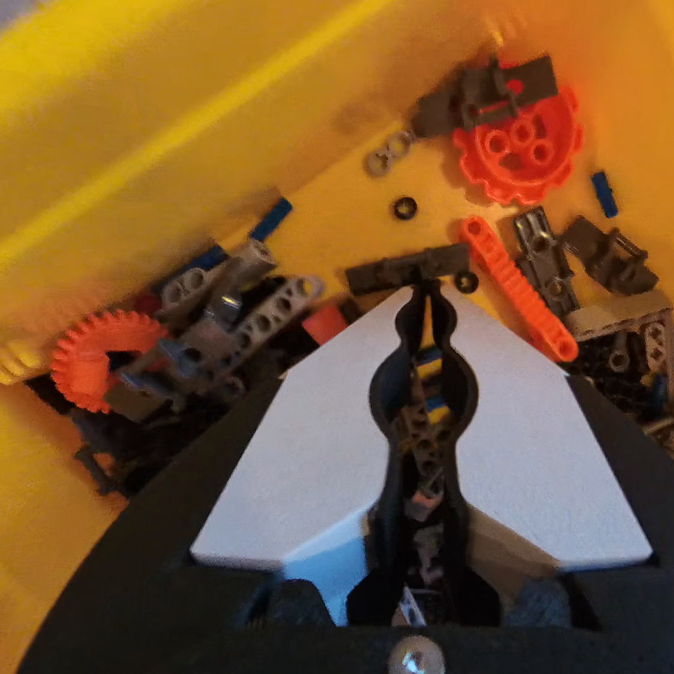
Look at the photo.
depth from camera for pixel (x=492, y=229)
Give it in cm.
I'd say 14.9 cm.
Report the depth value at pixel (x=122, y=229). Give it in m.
I'd estimate 0.101 m.
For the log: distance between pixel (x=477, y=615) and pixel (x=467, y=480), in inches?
~4.5 in
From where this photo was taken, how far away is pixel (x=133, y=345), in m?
About 0.145 m from the camera.
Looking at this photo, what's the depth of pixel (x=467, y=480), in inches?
It's about 2.8 in away.
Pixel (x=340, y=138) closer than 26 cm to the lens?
Yep
